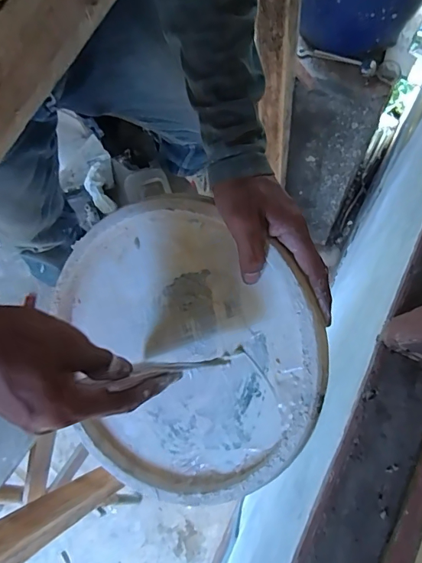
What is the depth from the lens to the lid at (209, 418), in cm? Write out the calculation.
Edge pixels: (193, 196), (193, 506)
Actual size across the line of sight ≈ 30.0 cm
Apparent size = 506 - 196 = 310 px
Focal length ≈ 430 px
Depth = focal length * actual size / apparent size = 430 * 30.0 / 310 = 41.6 cm
